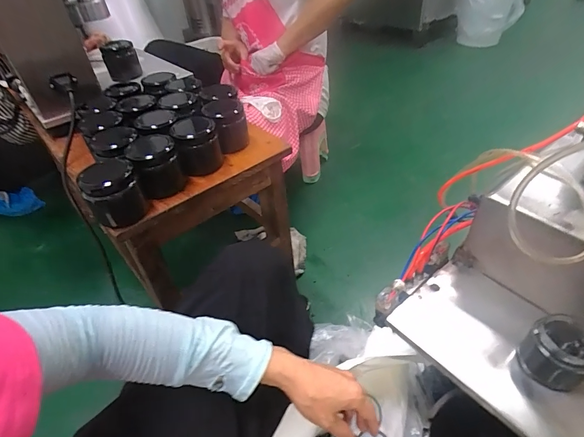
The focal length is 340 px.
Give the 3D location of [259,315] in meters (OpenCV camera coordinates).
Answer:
(-0.040, 0.120, 0.424)

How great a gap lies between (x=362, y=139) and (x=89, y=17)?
3.251 feet

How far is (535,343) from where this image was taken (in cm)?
41.6

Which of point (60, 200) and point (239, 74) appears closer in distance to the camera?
point (239, 74)

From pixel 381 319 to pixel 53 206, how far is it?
3.740 feet

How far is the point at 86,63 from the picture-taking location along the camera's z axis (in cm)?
60.6

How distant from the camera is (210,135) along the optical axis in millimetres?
495

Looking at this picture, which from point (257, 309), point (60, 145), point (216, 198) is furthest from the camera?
point (60, 145)

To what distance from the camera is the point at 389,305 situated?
1.603ft

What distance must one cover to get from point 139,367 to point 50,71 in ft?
1.79

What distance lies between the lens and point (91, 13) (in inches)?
27.99

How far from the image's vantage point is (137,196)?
17.20 inches

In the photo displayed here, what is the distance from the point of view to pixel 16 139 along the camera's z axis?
0.91 m

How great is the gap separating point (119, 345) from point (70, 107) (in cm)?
44.3

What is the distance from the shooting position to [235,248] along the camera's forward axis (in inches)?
17.72

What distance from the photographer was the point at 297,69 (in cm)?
96.6

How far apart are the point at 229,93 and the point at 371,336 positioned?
0.55m

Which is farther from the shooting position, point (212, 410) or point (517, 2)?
point (517, 2)

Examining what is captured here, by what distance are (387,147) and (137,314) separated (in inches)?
49.55

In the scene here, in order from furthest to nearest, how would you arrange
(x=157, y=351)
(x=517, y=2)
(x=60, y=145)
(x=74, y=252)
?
(x=517, y=2) → (x=74, y=252) → (x=60, y=145) → (x=157, y=351)

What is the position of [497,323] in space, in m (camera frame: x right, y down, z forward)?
(0.290, 0.149, 0.485)

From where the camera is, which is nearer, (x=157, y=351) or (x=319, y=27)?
(x=157, y=351)

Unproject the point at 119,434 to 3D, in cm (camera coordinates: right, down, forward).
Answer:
(-19.8, 24.9, 39.5)
